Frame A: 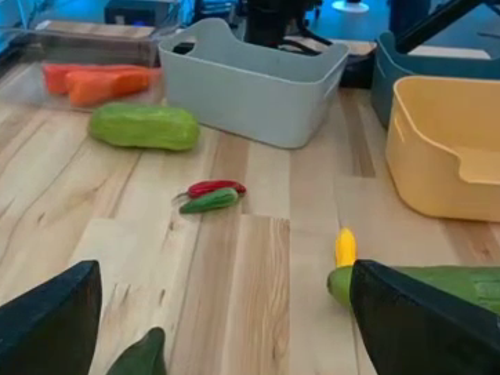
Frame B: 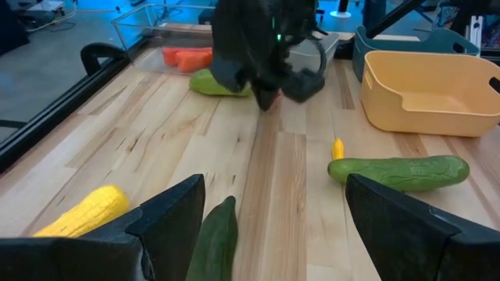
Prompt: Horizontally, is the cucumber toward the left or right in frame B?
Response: right

